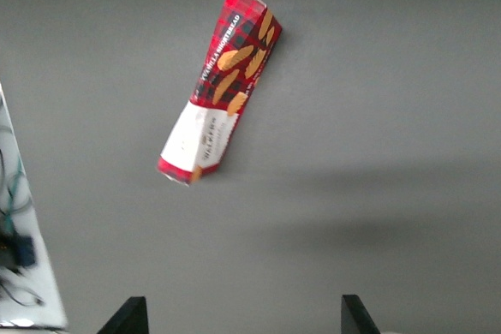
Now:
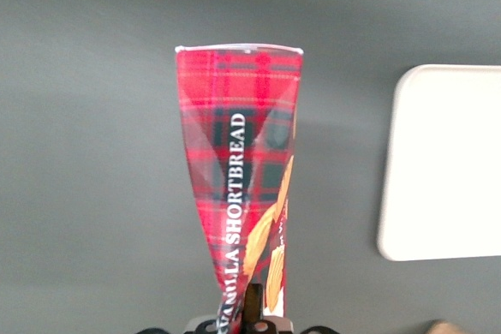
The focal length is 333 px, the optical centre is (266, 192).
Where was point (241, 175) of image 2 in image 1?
moved
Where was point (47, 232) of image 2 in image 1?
[382, 190]
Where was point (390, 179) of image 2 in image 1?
out of view
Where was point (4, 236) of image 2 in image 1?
[346, 198]
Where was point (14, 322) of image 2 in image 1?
[352, 279]
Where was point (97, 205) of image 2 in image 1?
[428, 157]
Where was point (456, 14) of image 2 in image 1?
out of view
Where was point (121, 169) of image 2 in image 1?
[451, 116]
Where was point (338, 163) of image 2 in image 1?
out of view
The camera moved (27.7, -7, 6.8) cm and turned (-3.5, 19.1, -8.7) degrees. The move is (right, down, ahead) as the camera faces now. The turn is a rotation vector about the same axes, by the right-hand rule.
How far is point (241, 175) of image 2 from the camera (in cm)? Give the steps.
In image 1: it moved, so can't triangulate
Depth by eye ≈ 9.7 cm
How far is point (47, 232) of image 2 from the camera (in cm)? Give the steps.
In image 1: (382, 190)
Lens distortion: small
Without the rotation = (382, 190) rotated by (3.5, -19.1, 8.7) degrees = (268, 179)
Shift in x = 268 − 47 = 221 px
Pixels from centre = 268 − 266 = 2 px
Depth = (focal length × move right − pixels from centre × move ahead) ÷ shift = (333 × 27.7 − 2 × 6.8) ÷ 221 = (9224.1 − 13.6) ÷ 221 = 9210.5 ÷ 221 = 41.7 cm
